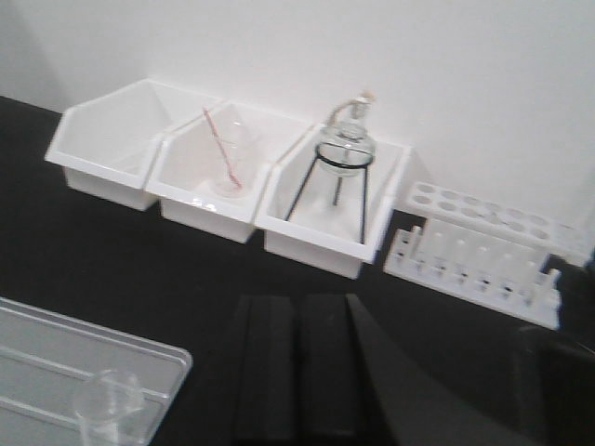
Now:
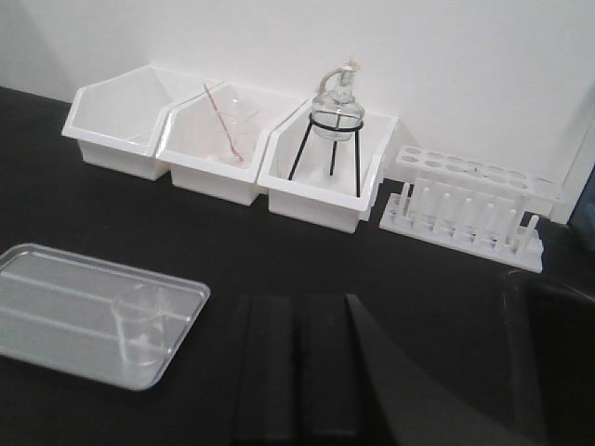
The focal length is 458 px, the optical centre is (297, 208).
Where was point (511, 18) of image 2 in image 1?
[539, 47]
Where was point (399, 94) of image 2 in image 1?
[411, 122]
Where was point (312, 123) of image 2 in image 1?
[318, 157]
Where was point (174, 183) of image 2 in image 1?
[163, 215]
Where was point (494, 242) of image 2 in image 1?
[507, 291]
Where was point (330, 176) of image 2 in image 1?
[333, 206]
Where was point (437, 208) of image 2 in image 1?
[449, 254]
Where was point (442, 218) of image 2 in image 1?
[454, 262]
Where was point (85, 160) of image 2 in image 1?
[69, 185]
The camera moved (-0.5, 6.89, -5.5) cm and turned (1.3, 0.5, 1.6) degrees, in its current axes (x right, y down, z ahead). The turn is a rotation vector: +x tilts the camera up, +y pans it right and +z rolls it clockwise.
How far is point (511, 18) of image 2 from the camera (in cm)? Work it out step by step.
In image 1: (539, 47)
Lens distortion: small
With the camera's turn undone = (539, 47) rotated by (-1.3, -0.5, -1.6) degrees = (528, 53)
Parallax in y = 53 − 18 = 35 px
Pixels from centre = 53 − 208 = -155 px
Depth = (focal length × move down − pixels from centre × move ahead) ÷ parallax = (458 × 6.89 − (-155) × (-5.5)) ÷ 35 = (3155.62 − 852.5) ÷ 35 = 2303.12 ÷ 35 = 65.8 cm
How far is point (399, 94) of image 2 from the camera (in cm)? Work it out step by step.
In image 1: (411, 122)
Lens distortion: small
With the camera's turn undone = (411, 122) rotated by (-1.3, -0.5, -1.6) degrees = (404, 130)
Parallax in y = 130 − 94 = 36 px
Pixels from centre = 130 − 208 = -78 px
Depth = (focal length × move down − pixels from centre × move ahead) ÷ parallax = (458 × 6.89 − (-78) × (-5.5)) ÷ 36 = (3155.62 − 429) ÷ 36 = 2726.62 ÷ 36 = 75.7 cm
